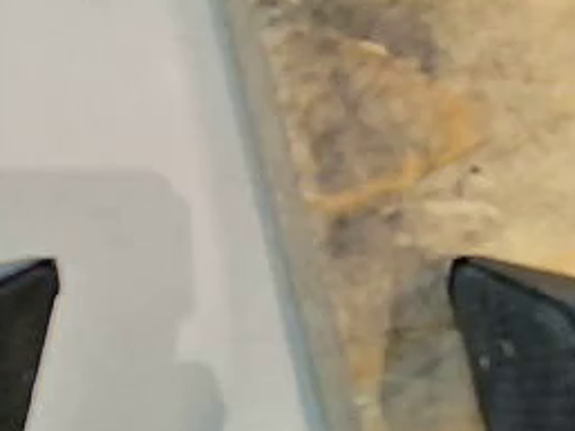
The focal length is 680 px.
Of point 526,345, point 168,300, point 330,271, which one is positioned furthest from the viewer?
point 168,300

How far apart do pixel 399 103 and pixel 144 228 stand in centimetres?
5.4

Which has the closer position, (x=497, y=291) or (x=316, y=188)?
(x=497, y=291)

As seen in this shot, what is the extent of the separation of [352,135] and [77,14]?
3.07 inches

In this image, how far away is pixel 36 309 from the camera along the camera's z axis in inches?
3.50

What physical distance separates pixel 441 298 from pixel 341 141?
0.096 ft

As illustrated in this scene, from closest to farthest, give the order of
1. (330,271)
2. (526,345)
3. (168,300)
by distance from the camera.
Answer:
(526,345) < (330,271) < (168,300)

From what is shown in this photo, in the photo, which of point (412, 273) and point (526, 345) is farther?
point (412, 273)

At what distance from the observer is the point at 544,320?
0.074 m

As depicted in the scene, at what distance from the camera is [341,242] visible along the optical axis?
4.07 inches

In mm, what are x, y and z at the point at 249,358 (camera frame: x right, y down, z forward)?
(-7, 26, 123)

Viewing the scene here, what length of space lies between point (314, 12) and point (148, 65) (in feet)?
0.147

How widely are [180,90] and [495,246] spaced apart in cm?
7.5

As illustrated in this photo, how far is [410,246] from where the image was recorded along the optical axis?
104mm

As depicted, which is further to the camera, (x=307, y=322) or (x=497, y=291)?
(x=307, y=322)

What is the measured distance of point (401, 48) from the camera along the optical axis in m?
0.118

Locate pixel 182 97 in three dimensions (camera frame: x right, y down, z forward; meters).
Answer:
(-0.023, -0.025, 0.146)

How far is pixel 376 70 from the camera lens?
0.116 meters

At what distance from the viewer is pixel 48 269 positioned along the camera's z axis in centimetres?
9.1

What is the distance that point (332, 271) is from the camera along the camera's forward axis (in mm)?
102

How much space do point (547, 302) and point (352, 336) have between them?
0.031m

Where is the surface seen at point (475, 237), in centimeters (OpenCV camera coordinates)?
(2.8, 0.4, 10.6)

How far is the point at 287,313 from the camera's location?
128 millimetres
